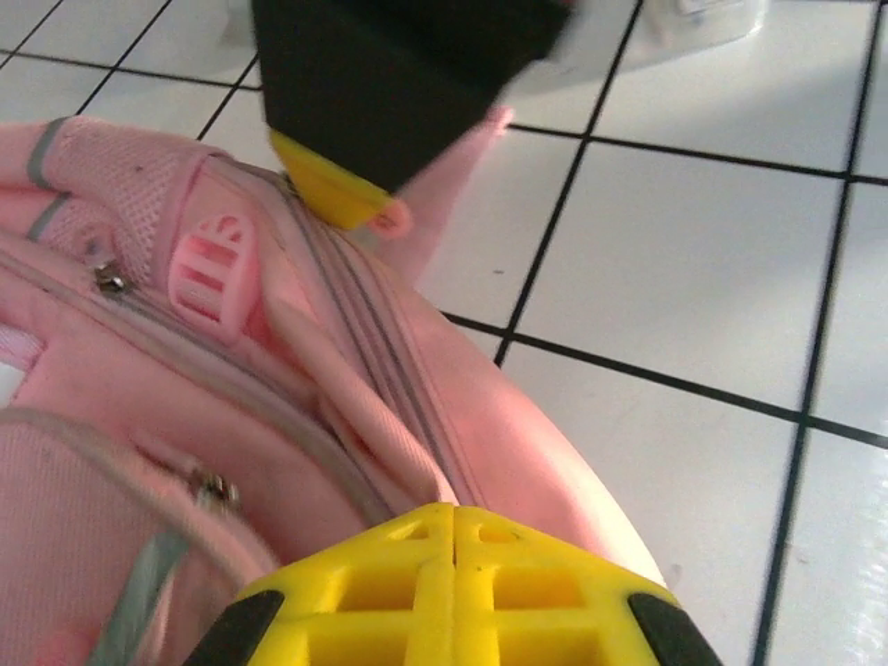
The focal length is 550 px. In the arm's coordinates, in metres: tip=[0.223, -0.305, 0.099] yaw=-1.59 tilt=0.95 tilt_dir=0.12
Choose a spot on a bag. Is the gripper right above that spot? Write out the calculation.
Bag: pixel (347, 389)
Where the gripper would land: (505, 574)
Offset right in the image ~ -0.030 m
Offset up in the image ~ 0.039 m
Image right, in the arm's axes = (cos(yaw), sin(yaw)) = (cos(-1.59), sin(-1.59)) = (-0.019, -1.000)
Image up, in the arm's axes = (-sin(yaw), cos(yaw)) = (1.000, -0.019)
Move = offset right * image right + offset up * image up = -0.030 * (-0.019, -1.000) + 0.039 * (1.000, -0.019) = (0.040, 0.029) m
Target = tip + move = (0.223, -0.305) + (0.040, 0.029) = (0.263, -0.276) m
Distance to move = sqrt(0.040**2 + 0.029**2) = 0.049 m
Lined up (within 0.02 m)? 0.049 >= 0.02, so no
